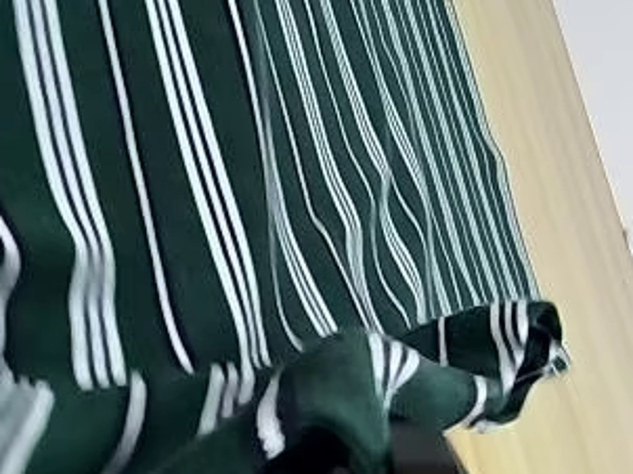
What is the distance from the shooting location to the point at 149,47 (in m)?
0.17

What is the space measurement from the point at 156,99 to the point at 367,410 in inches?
4.40

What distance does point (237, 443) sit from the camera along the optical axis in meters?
0.09

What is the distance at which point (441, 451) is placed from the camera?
0.07 metres

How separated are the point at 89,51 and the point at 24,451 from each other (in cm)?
9.4

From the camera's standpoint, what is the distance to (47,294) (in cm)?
12.4

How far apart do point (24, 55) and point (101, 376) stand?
0.221 ft

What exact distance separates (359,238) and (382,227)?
21 millimetres

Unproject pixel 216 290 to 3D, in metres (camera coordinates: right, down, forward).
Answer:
(-0.024, 0.013, 0.157)

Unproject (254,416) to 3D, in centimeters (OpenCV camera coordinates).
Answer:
(-0.9, 2.6, 9.2)

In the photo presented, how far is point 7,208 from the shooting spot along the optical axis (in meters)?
0.12

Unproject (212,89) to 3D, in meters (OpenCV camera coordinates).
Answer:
(-0.027, -0.038, 0.188)

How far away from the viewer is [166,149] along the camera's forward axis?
164 millimetres

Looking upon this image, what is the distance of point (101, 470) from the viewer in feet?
0.35

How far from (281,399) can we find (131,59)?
0.348ft

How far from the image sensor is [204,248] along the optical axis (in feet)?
0.52

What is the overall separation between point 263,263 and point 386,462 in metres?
0.10

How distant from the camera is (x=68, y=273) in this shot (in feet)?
0.42
